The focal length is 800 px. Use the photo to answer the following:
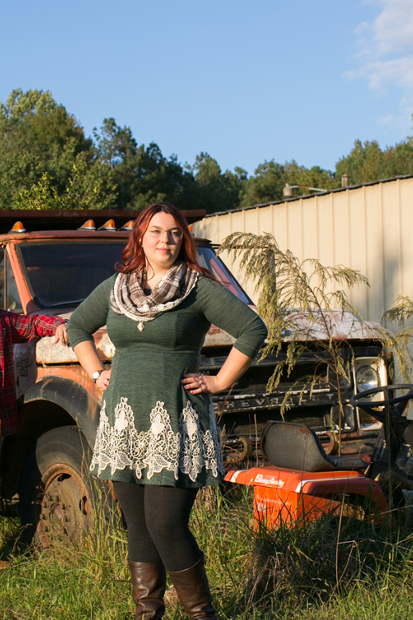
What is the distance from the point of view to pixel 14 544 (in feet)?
16.2

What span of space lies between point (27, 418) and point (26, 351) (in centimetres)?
41

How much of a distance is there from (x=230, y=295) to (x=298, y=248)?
31.4 feet

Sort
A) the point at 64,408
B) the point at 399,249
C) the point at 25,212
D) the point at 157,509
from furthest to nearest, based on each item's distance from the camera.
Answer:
1. the point at 399,249
2. the point at 25,212
3. the point at 64,408
4. the point at 157,509

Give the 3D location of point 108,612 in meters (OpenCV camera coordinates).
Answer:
(-0.43, 1.33, 3.56)

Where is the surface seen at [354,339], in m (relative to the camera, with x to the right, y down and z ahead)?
(0.89, 0.17, 4.89)

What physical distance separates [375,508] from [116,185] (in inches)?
1090

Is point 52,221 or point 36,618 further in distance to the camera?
point 52,221

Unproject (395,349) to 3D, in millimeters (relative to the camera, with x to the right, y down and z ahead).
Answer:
(1184, 247, 5120)

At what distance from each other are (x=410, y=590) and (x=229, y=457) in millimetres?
1145

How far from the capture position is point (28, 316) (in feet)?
15.9

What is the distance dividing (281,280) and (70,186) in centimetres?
1610

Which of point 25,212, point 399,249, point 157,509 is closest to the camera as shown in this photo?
point 157,509

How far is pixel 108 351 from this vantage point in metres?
4.18

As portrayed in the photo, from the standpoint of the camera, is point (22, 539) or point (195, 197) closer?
point (22, 539)

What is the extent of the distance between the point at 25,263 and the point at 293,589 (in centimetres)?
274

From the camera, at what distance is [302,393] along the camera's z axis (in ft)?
15.4

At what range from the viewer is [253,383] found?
183 inches

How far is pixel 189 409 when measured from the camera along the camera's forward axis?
3181 mm

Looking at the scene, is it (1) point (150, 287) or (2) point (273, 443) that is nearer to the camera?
(1) point (150, 287)

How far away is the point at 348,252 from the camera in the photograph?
11893 millimetres

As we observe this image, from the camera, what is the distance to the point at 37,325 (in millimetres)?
4710

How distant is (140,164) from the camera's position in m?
47.5
